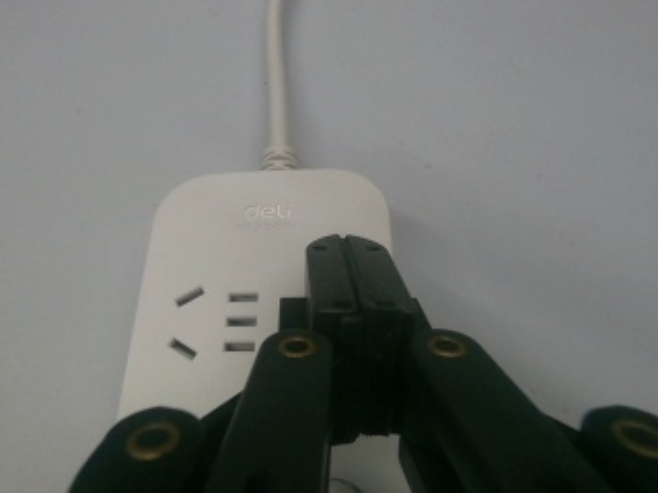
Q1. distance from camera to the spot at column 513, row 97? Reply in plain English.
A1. The distance from the camera to the spot at column 513, row 97 is 18.9 centimetres.

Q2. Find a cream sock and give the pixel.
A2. I can't find the cream sock in this picture.

